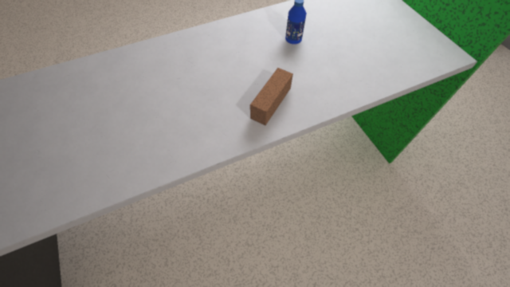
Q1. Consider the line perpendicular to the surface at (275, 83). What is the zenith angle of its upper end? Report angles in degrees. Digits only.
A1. 0

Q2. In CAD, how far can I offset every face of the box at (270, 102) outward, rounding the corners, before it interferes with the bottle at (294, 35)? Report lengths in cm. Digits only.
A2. 19.2

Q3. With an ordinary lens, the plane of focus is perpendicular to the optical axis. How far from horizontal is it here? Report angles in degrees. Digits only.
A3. 31

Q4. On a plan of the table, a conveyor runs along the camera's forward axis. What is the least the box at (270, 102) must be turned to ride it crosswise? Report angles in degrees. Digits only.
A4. 60

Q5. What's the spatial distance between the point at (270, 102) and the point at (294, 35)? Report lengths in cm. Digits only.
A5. 32.9

